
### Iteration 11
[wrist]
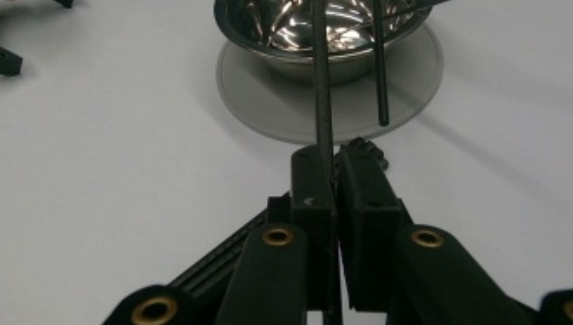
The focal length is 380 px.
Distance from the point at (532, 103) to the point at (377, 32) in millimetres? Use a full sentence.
The point at (532, 103) lies at a distance from the point at (377, 32) of about 112 millimetres.
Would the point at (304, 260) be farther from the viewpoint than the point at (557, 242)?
no
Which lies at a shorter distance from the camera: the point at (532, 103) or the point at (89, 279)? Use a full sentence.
Of the point at (532, 103) and the point at (89, 279), nearest the camera position is the point at (89, 279).
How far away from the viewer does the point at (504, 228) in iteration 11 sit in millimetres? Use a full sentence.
The point at (504, 228) in iteration 11 has a depth from the camera of 184 millimetres.

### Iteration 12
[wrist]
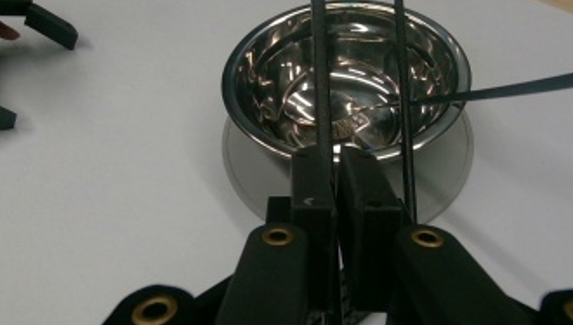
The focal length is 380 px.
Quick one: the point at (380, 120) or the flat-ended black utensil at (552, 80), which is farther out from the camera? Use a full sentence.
For the flat-ended black utensil at (552, 80) versus the point at (380, 120), the deeper object is the point at (380, 120).
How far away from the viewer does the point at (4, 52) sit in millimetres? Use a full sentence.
The z-distance from the camera to the point at (4, 52) is 347 millimetres.
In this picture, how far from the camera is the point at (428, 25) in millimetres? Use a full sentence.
The camera is separated from the point at (428, 25) by 226 millimetres.
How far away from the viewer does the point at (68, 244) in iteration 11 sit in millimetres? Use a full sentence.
The point at (68, 244) in iteration 11 sits 207 millimetres from the camera.
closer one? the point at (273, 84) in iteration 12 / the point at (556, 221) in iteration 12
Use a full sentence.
Comparing the point at (273, 84) in iteration 12 with the point at (556, 221) in iteration 12, the nearer to the camera is the point at (556, 221) in iteration 12.
